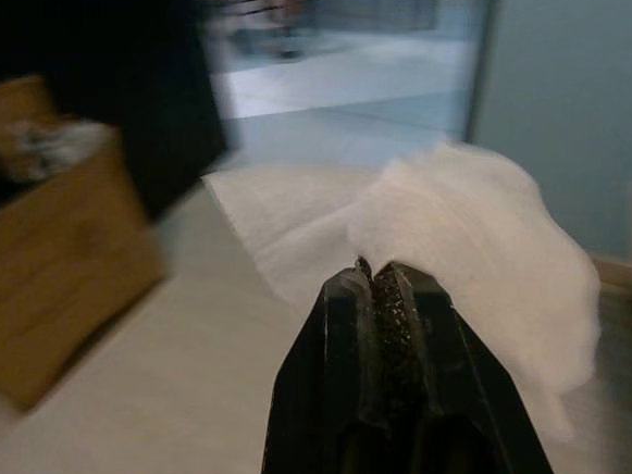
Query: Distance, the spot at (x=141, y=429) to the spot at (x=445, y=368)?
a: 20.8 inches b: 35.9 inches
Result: b
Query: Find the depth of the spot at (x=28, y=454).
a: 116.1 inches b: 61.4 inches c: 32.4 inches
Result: c
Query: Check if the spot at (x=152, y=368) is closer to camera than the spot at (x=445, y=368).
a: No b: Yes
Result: a
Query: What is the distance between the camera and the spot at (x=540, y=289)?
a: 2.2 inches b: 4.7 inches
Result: b
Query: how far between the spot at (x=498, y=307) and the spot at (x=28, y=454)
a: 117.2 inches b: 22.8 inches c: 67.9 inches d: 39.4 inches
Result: d
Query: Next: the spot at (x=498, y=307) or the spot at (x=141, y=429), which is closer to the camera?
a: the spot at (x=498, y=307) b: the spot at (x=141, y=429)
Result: a
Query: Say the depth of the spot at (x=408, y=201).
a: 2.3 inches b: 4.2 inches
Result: b
